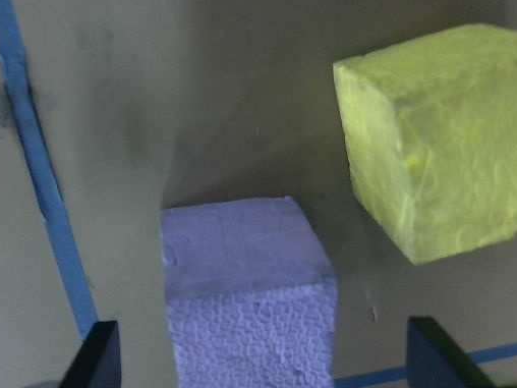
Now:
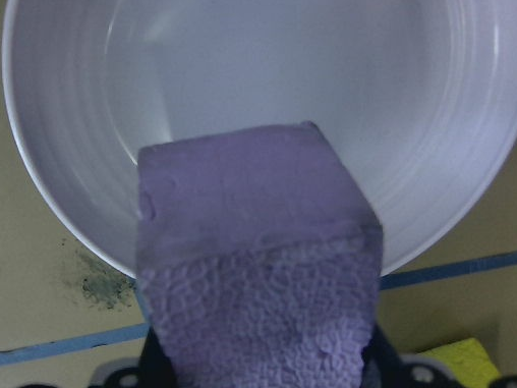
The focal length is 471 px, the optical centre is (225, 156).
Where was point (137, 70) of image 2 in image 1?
out of view
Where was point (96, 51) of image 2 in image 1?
out of view
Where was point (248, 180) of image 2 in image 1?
moved
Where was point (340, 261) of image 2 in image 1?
moved
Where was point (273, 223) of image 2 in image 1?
moved
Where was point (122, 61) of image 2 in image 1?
out of view
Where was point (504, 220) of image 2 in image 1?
out of view
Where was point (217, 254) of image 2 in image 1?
moved
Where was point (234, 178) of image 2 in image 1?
moved
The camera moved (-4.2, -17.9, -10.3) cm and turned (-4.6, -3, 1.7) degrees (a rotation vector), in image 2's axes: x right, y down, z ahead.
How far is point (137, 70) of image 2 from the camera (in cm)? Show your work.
Match in image 1: out of view, so can't triangulate
Depth by eye ~ 19.0 cm
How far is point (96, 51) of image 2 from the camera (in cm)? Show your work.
Match in image 1: out of view, so can't triangulate
Depth by eye ~ 18.2 cm
